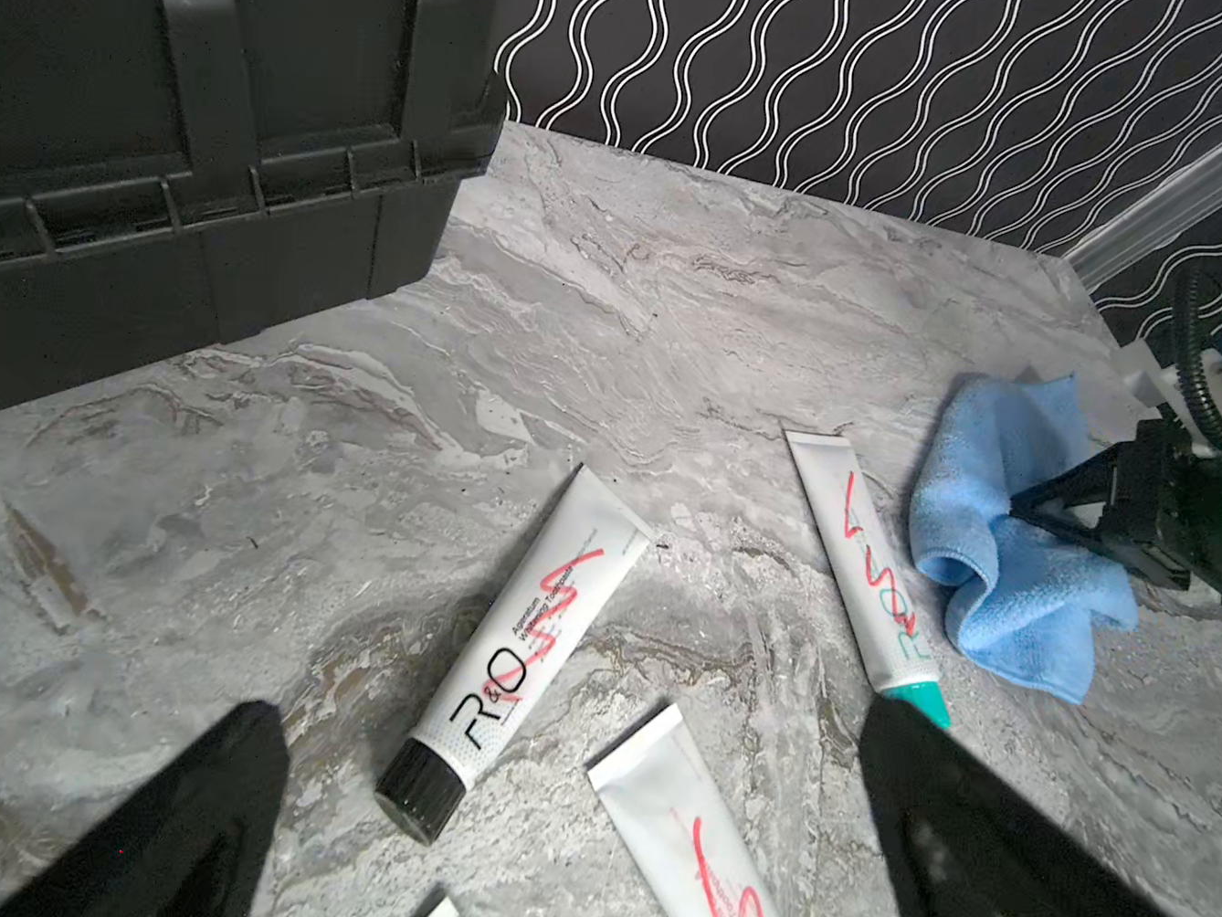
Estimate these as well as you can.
The span of the toothpaste tube seen at (x=594, y=540) from edge to edge is three centimetres.
The span of the toothpaste tube seen at (x=594, y=540) along its longest direction is sixteen centimetres.
The distance from the black toolbox seen at (x=107, y=117) to the blue cloth seen at (x=1032, y=585) is forty-six centimetres.
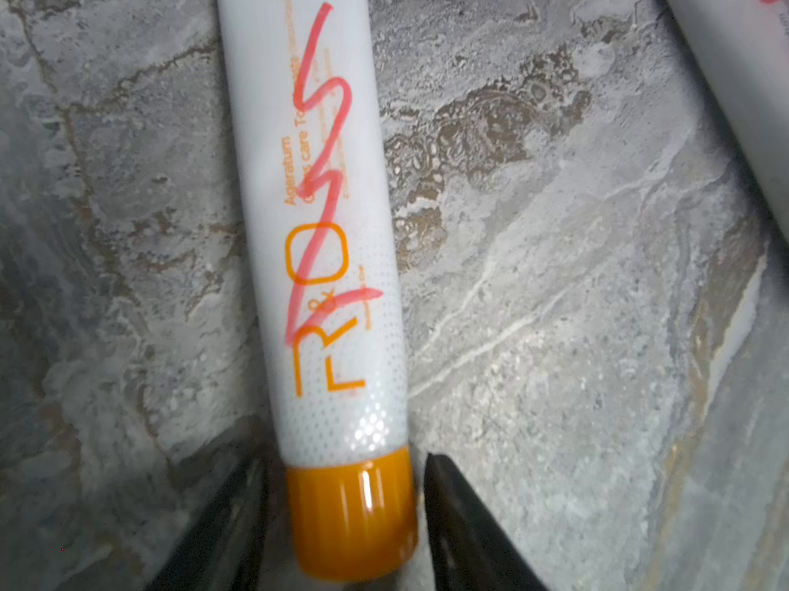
The span of the orange cap from edge to edge is three centimetres.
